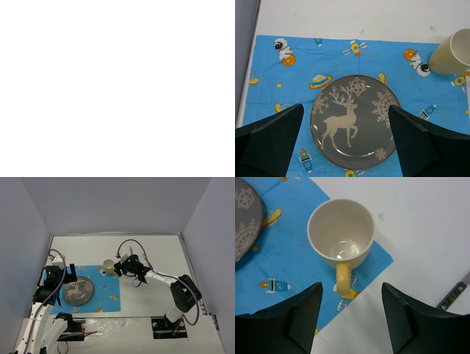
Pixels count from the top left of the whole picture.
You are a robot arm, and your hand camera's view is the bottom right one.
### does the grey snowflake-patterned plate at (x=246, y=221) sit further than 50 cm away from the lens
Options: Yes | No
No

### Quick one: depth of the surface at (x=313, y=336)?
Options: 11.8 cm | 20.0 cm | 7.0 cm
11.8 cm

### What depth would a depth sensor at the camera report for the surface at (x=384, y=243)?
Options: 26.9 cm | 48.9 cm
26.9 cm

